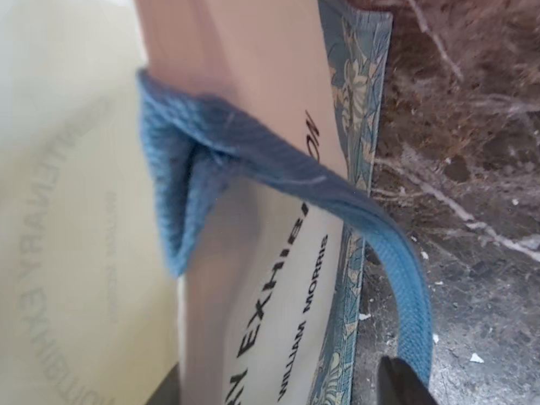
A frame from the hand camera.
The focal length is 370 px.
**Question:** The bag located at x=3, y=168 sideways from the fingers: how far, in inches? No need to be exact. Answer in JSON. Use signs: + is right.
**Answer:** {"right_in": -6}

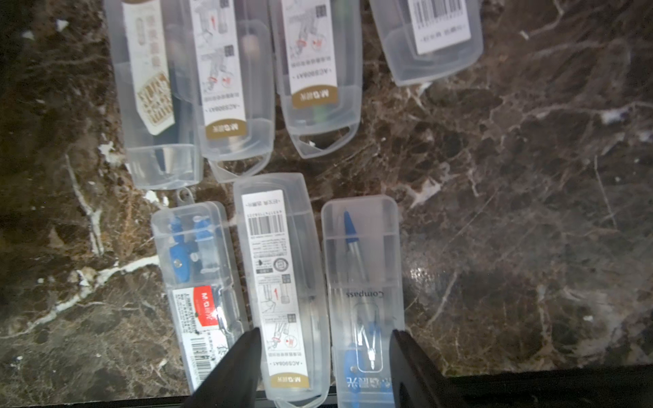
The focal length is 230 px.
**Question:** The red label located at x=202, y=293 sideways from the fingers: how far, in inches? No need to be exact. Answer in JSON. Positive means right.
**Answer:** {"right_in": -3}

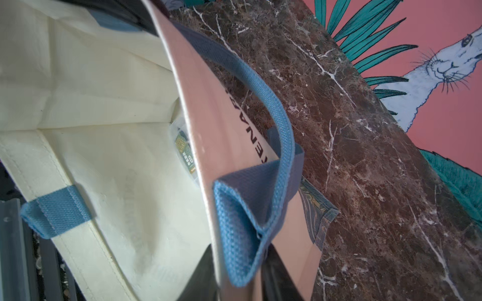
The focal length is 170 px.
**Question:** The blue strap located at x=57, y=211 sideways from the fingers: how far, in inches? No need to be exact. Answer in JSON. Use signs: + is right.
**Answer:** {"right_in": -7}

